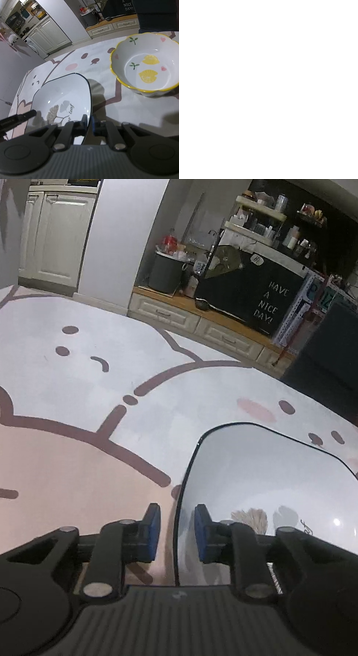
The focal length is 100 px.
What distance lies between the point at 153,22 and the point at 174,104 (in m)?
0.90

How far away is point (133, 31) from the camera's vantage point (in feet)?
4.57

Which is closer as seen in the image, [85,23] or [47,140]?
[47,140]

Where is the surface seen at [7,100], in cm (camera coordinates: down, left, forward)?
(8.1, 64.2, 61.5)

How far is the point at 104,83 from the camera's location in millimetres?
209

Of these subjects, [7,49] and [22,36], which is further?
[22,36]

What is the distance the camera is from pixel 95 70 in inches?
9.57

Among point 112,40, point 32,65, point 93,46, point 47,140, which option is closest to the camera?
point 47,140

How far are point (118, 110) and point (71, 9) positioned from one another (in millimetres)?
1845

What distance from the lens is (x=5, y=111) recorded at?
58.1 cm

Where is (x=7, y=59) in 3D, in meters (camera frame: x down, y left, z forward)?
(-0.253, 0.677, 0.618)

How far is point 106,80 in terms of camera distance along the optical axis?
8.28 inches

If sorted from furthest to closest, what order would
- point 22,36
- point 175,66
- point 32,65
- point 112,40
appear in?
point 22,36 → point 32,65 → point 112,40 → point 175,66

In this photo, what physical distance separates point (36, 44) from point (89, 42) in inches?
54.60

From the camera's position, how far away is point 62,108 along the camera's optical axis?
202mm

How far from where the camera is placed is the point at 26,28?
206.9 centimetres

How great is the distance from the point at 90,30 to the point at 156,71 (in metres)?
1.86

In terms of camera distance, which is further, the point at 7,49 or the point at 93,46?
the point at 7,49

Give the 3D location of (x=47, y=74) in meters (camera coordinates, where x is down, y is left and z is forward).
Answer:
(-0.056, 0.155, 0.355)

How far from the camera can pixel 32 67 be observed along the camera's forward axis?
850 mm

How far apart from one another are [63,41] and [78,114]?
2224 mm

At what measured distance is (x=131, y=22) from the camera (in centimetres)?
135.6

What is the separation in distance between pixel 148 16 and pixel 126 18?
91.6cm
